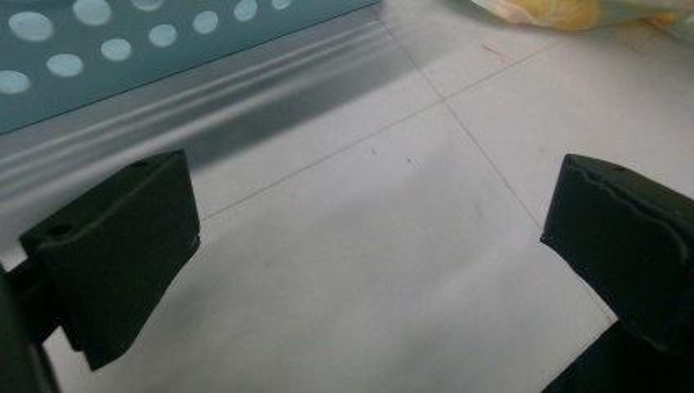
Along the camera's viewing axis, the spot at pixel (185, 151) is 13.0 cm out.
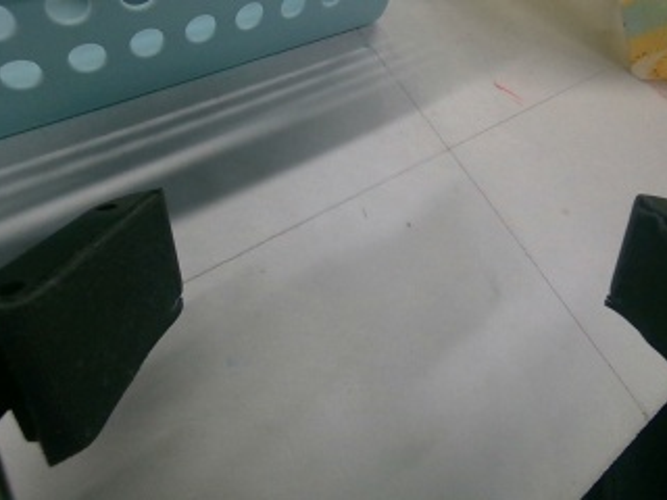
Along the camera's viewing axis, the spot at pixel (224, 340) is 12.0 cm out.
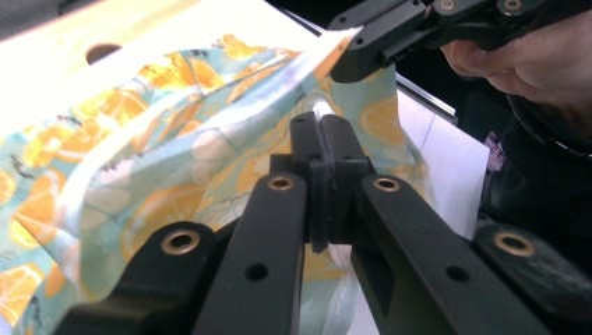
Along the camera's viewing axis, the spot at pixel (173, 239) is 6.5 cm out.
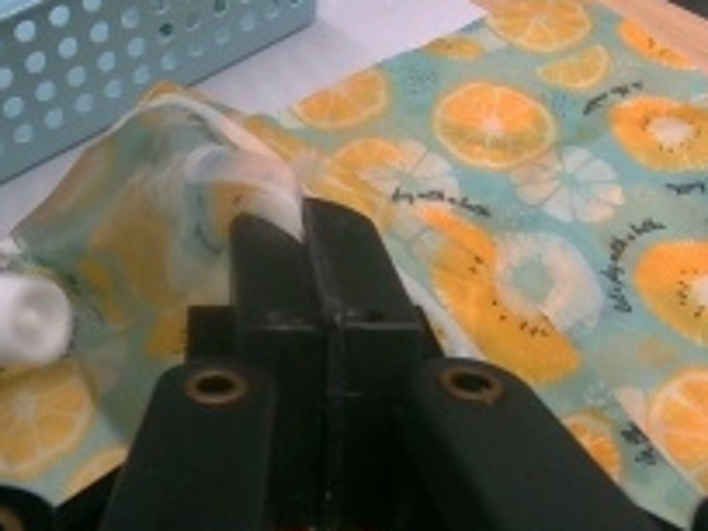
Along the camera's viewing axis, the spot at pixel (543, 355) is 26.7 cm out.
